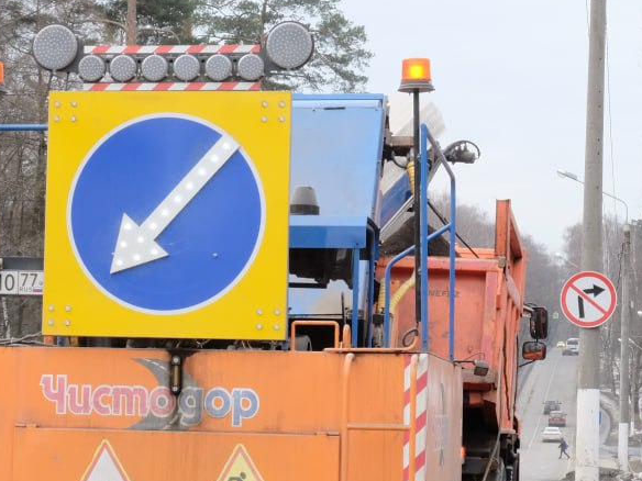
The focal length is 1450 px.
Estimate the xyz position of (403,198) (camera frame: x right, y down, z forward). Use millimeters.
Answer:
(483, -246, 8582)

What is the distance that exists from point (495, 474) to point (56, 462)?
5542mm

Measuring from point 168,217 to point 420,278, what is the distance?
4.51ft

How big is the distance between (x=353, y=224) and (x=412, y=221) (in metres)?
0.85

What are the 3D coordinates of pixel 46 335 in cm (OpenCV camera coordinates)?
(-137, 47, 717)

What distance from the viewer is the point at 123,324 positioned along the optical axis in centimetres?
688

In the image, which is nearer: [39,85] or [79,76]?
[79,76]

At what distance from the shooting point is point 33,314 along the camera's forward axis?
37.4 metres

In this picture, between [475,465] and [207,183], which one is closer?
[207,183]

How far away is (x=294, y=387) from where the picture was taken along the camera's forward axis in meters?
6.78

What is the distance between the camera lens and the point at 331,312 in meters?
7.81

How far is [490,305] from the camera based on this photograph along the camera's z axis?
37.3 feet

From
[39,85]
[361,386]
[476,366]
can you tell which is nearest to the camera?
[361,386]

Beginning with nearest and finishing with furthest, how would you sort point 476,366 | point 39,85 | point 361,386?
point 361,386
point 476,366
point 39,85

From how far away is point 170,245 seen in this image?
22.6 ft

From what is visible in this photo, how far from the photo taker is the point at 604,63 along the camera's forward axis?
2249cm

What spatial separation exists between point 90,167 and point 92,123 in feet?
0.71

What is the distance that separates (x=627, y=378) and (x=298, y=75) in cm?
1980

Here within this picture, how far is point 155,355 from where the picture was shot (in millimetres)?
6856

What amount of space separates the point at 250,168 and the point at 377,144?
1.34 metres

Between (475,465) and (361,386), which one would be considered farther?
(475,465)

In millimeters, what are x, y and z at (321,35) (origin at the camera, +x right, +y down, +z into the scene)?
(-2, -6617, 47469)

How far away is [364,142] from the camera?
26.6ft
